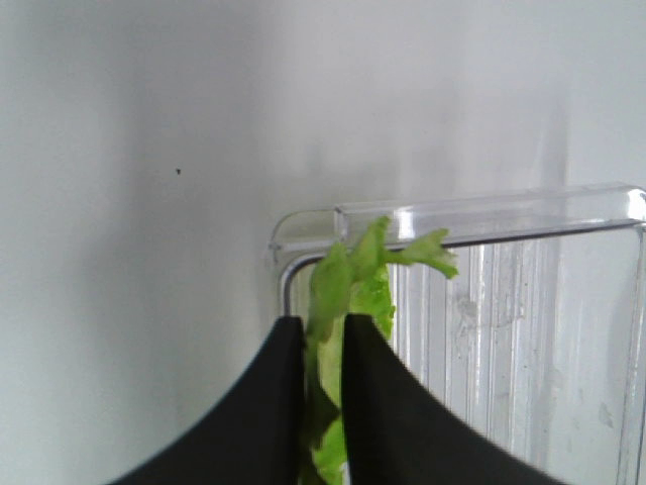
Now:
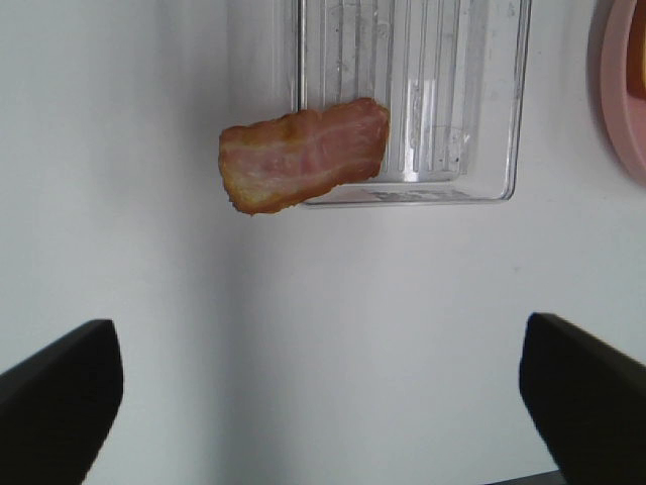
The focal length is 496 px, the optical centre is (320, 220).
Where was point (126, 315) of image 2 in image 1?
out of view
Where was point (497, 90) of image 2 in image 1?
[569, 442]
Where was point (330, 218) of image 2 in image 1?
out of view
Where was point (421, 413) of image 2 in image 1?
out of view
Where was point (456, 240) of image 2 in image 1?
out of view
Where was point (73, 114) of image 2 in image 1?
out of view
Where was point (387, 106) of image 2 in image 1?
out of view
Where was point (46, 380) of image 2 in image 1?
on the gripper
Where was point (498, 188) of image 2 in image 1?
out of view
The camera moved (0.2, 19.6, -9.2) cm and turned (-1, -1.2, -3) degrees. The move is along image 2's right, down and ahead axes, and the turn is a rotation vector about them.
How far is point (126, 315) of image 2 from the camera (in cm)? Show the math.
Same point in image 1: out of view, so can't triangulate
Estimated depth ≈ 28.9 cm
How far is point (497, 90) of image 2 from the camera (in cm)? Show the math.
Same point in image 1: (569, 442)
Lens distortion: small
Corrected for the turn = (569, 442) rotated by (1, 1.2, 3) degrees = (568, 447)
Disparity in y = 447 - 90 = 357 px
Pixels from centre = 447 - 220 = 227 px
Depth = (focal length * move down - pixels from centre * move ahead) / disparity = (496 * 19.6 - 227 * (-9.2)) / 357 = (9721.6 - (-2088.4)) / 357 = 11810 / 357 = 33.1 cm
